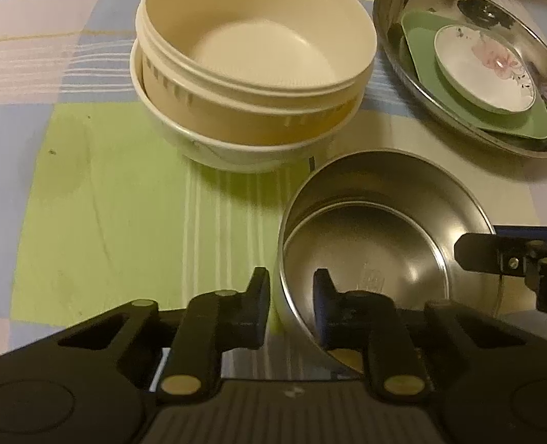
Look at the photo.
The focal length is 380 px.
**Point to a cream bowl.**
(257, 34)

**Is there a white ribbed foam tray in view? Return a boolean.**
False

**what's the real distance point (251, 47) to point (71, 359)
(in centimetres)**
Approx. 20.0 cm.

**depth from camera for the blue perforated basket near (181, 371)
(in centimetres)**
No blue perforated basket in view.

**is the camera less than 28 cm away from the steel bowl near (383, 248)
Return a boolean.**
True

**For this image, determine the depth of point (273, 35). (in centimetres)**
Approx. 21.2 cm.

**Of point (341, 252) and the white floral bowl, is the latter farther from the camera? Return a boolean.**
False

